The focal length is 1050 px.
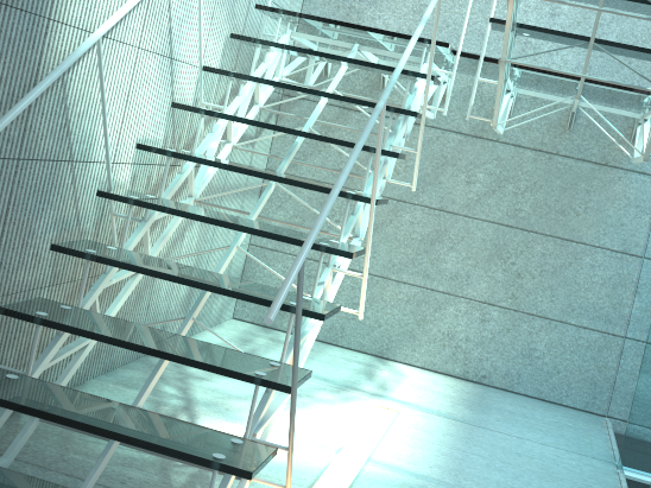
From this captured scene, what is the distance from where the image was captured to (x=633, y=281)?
5167mm

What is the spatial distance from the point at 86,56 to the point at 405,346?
273cm

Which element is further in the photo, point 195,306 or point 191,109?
point 191,109

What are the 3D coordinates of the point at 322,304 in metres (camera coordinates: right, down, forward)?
(-0.01, 0.17, 3.07)

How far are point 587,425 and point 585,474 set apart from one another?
0.87 meters

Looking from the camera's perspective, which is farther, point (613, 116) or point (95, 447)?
point (613, 116)

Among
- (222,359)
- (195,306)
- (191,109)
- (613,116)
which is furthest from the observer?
(613,116)

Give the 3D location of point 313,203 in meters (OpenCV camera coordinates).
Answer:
(-0.06, -0.21, 5.48)

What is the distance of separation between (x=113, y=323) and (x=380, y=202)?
956 mm

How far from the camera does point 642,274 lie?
498 cm

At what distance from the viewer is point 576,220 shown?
5206mm

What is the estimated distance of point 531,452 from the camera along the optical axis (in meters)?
4.27

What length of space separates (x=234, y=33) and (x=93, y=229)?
1.04m

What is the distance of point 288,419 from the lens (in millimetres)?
3968

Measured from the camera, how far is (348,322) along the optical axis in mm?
5480

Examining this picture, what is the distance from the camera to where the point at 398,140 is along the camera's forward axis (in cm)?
407

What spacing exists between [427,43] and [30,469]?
2.26m

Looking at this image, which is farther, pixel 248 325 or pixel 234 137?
pixel 248 325

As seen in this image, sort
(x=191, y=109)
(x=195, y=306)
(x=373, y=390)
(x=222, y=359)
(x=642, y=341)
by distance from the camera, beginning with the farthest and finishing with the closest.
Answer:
(x=373, y=390), (x=642, y=341), (x=191, y=109), (x=195, y=306), (x=222, y=359)

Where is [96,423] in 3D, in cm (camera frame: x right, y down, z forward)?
(-55, 43, 259)

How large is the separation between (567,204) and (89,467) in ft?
9.75

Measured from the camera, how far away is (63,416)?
258 cm

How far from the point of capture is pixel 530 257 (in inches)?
207
